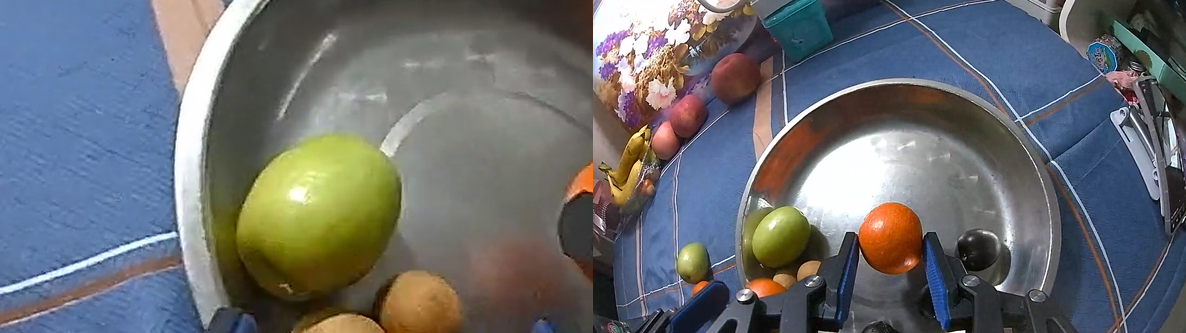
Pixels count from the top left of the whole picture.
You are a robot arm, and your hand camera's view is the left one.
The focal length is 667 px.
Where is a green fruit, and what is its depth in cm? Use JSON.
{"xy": [319, 215], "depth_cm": 16.4}
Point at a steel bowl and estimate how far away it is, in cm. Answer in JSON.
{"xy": [203, 144], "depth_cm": 16.5}
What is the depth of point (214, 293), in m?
0.15
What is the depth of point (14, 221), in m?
0.17
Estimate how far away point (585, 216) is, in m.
0.17
